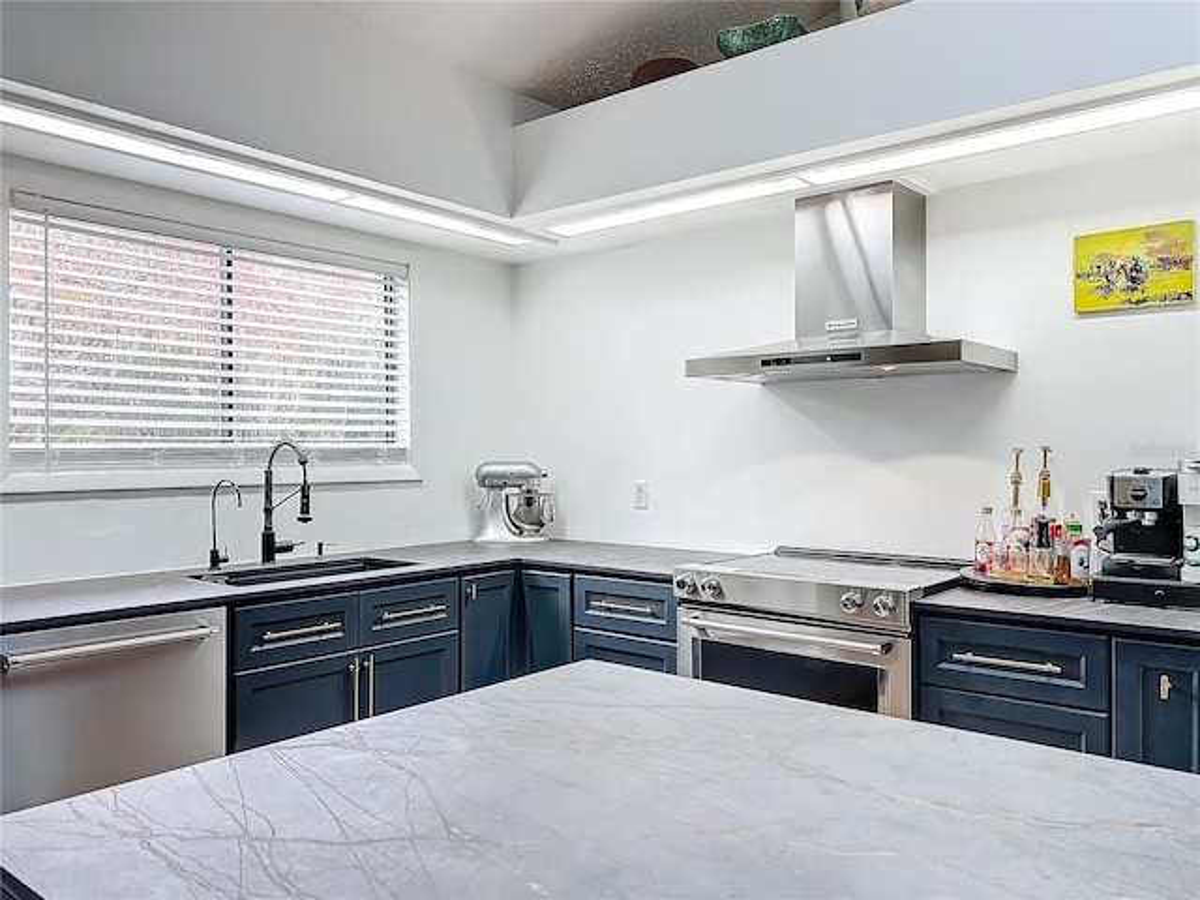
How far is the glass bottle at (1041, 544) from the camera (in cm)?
267.2
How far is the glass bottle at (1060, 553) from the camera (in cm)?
267.6
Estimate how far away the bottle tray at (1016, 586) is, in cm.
263.7
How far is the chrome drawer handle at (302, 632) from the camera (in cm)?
283.2
